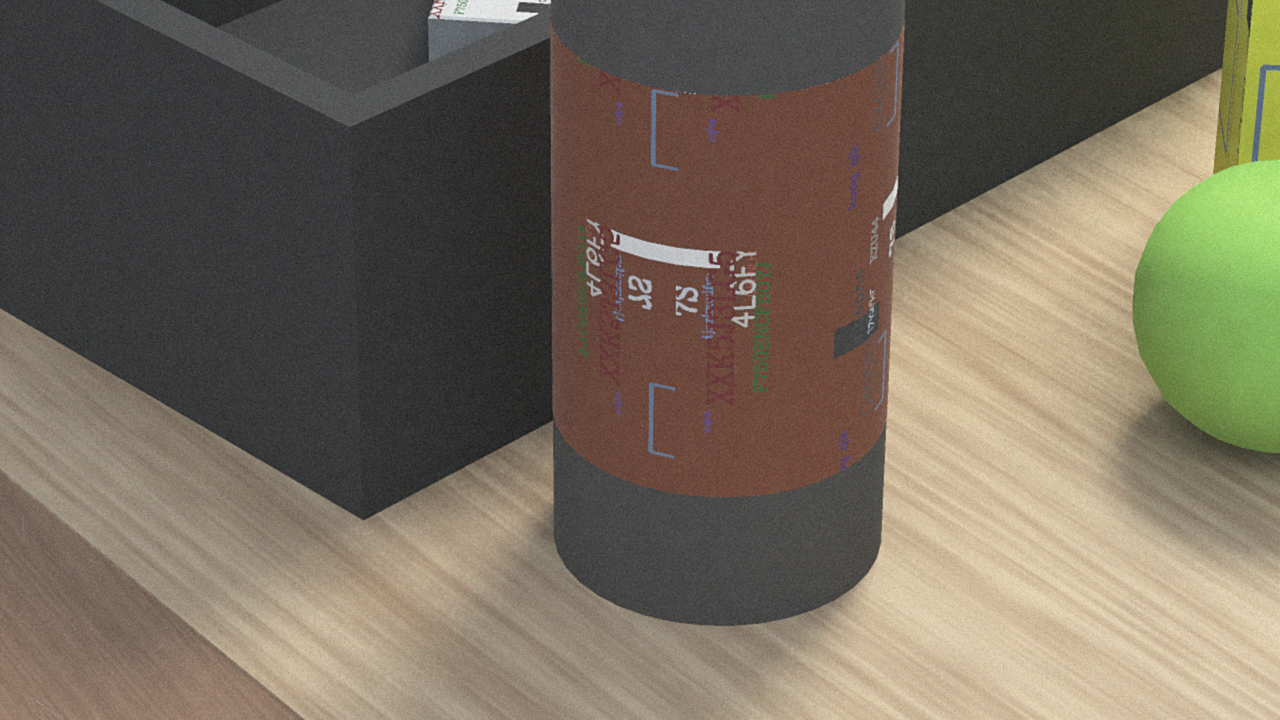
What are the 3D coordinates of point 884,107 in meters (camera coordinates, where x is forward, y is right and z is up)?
(1.008, 0.060, 0.062)

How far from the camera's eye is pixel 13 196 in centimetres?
116.9

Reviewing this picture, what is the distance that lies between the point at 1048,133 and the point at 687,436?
0.28 metres

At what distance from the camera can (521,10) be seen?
1294 millimetres

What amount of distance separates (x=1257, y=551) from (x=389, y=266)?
0.24m

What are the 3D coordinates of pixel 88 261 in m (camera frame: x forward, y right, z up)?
(1.153, -0.155, 0.028)

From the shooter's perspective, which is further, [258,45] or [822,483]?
[258,45]

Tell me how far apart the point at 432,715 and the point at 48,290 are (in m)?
0.22

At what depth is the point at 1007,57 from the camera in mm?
1241

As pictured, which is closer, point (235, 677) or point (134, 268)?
point (235, 677)

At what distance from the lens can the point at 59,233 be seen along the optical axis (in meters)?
1.16

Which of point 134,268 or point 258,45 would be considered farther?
point 258,45

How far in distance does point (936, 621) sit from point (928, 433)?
0.09 metres

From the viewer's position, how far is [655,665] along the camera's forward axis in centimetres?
104.7

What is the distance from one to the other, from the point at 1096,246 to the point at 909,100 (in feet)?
0.24

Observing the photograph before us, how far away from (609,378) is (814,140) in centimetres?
8.7

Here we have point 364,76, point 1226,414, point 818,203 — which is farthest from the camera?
point 364,76

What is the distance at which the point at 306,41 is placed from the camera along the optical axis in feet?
4.39

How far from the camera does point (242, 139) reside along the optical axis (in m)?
1.08

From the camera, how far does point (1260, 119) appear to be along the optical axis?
1.19 metres

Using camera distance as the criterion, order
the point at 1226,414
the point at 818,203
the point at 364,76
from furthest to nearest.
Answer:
1. the point at 364,76
2. the point at 1226,414
3. the point at 818,203

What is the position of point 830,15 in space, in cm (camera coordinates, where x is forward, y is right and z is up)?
(97.8, 4.5, 8.2)

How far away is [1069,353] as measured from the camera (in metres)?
1.18
